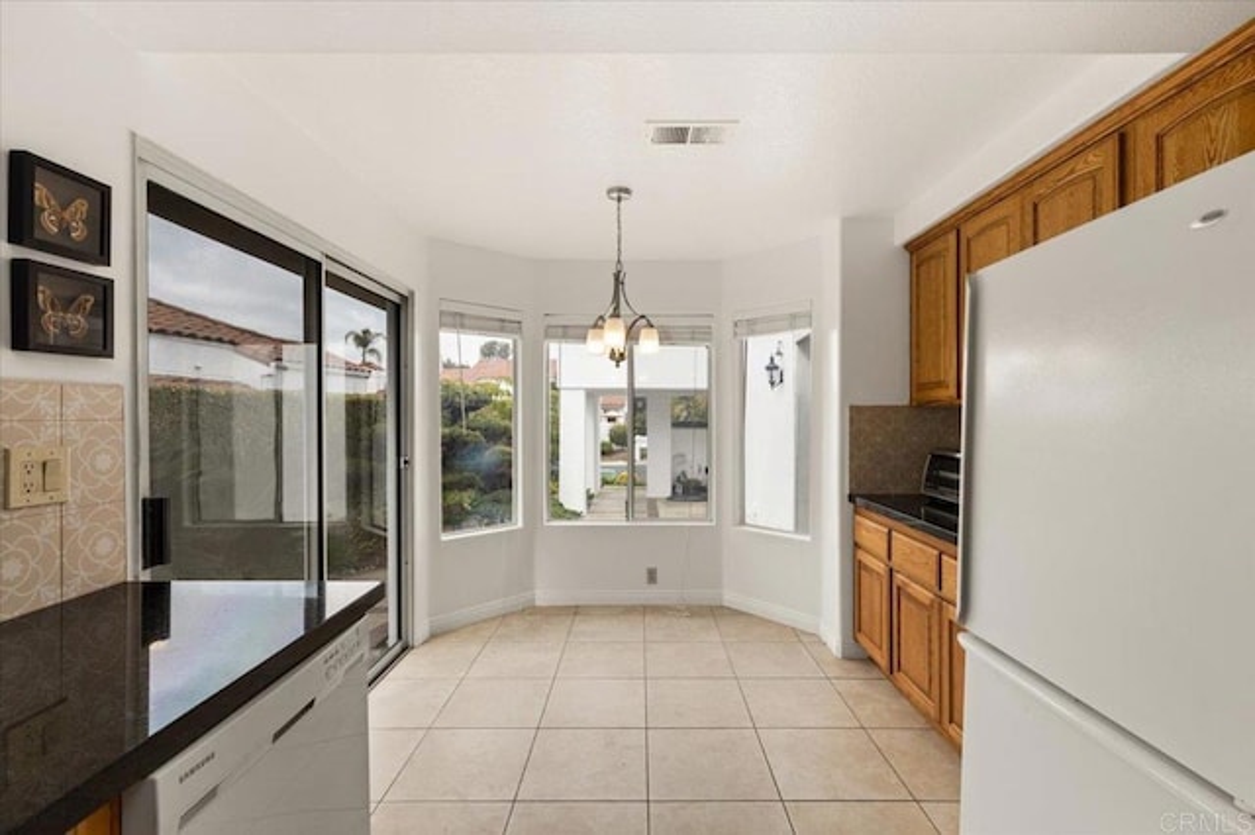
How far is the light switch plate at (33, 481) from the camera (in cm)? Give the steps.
Endpoints: (4, 477), (70, 477)
True size: about 13.7 cm
Apparent size = 70 - 4 = 66 px
Focal length: about 630 px
Depth = focal length * true size / apparent size = 630 * 13.7 / 66 = 130.8 cm
